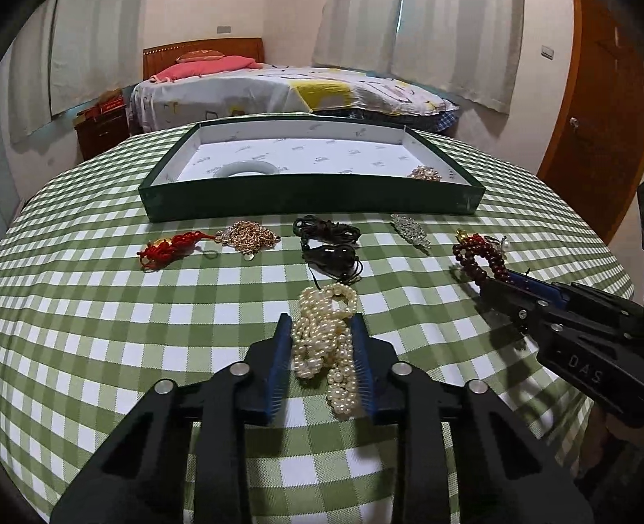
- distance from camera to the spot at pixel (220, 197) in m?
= 0.182
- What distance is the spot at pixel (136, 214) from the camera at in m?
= 0.192
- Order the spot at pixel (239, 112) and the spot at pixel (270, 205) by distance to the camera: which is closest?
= spot at pixel (270, 205)
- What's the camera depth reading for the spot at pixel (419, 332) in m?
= 0.134
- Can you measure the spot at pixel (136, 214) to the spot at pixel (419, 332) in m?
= 0.256
